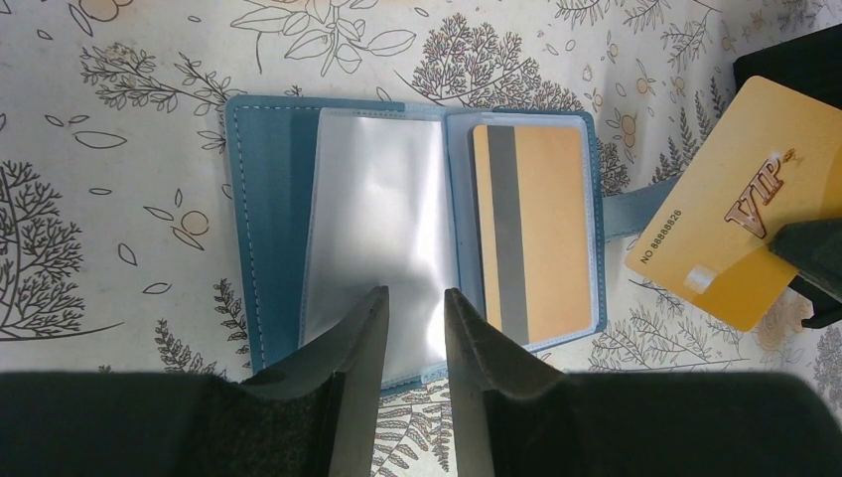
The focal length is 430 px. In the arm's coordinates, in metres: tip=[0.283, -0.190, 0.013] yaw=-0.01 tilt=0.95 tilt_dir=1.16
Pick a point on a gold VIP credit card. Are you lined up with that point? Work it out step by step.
Gold VIP credit card: pixel (527, 156)
Where the gripper would land if it went straight down: (410, 295)
Offset right in the image ≈ 0.045 m
Offset up in the image ≈ 0.051 m
Image right, in the arm's axes = (cos(yaw), sin(yaw)) = (cos(-0.01), sin(-0.01)) = (1.000, -0.010)
Image up, in the arm's axes = (-sin(yaw), cos(yaw)) = (0.010, 1.000)
Move = offset right · image right + offset up · image up = 0.045 · (1.000, -0.010) + 0.051 · (0.010, 1.000) = (0.046, 0.051) m
Goal = tip + move = (0.283, -0.190) + (0.046, 0.051) = (0.329, -0.139) m
Distance to move = √(0.046² + 0.051²) = 0.069 m
Lined up (within 0.02 m)? 0.069 ≥ 0.02, so no
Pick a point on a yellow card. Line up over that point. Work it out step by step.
Yellow card: pixel (762, 179)
Where the gripper would land if it went straight down: (410, 295)
Offset right in the image ≈ 0.118 m
Offset up in the image ≈ 0.042 m
Image right, in the arm's axes = (cos(yaw), sin(yaw)) = (cos(-0.01), sin(-0.01)) = (1.000, -0.010)
Image up, in the arm's axes = (-sin(yaw), cos(yaw)) = (0.010, 1.000)
Move = offset right · image right + offset up · image up = 0.118 · (1.000, -0.010) + 0.042 · (0.010, 1.000) = (0.118, 0.041) m
Goal = tip + move = (0.283, -0.190) + (0.118, 0.041) = (0.401, -0.149) m
Distance to move = √(0.118² + 0.041²) = 0.125 m
Lined up before moving (within 0.02 m)? 0.125 ≥ 0.02, so no
